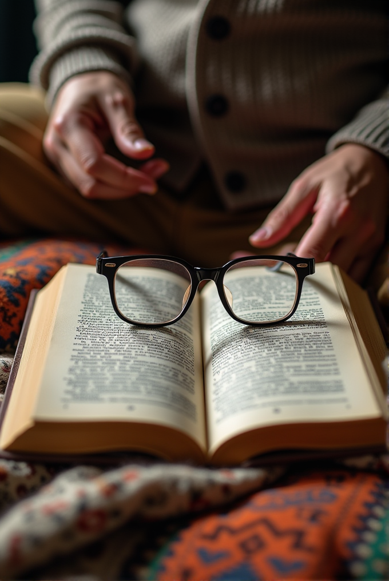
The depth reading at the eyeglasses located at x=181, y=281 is 484mm.
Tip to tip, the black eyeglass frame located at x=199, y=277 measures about 144mm.
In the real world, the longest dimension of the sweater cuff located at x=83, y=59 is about 96mm.
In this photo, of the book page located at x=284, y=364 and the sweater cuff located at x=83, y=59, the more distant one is the sweater cuff.
